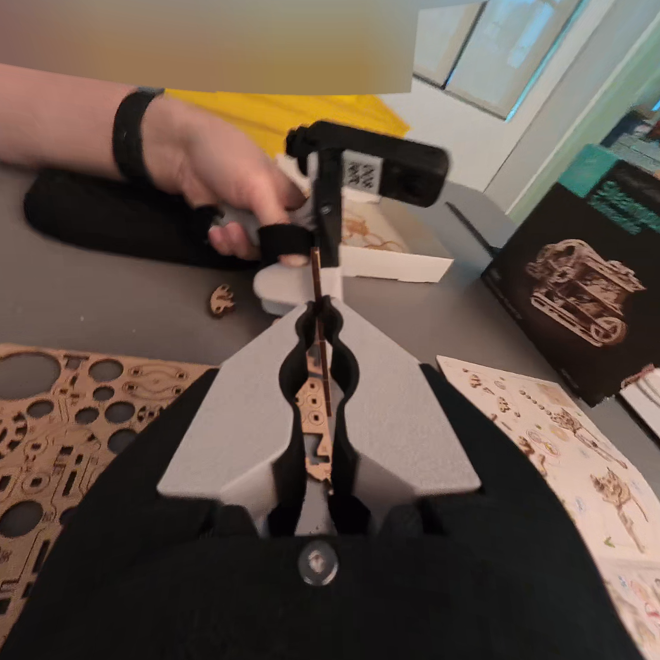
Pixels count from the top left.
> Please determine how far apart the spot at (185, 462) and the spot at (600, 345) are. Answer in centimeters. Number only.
37.3
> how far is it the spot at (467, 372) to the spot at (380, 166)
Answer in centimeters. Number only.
18.5
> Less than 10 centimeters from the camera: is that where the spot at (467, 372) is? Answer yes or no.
No.
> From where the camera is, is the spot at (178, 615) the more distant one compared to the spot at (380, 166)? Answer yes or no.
No.
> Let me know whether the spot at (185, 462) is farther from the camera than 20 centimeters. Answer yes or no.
No.
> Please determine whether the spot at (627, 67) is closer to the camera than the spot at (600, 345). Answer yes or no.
No.
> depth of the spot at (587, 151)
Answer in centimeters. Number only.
33.3
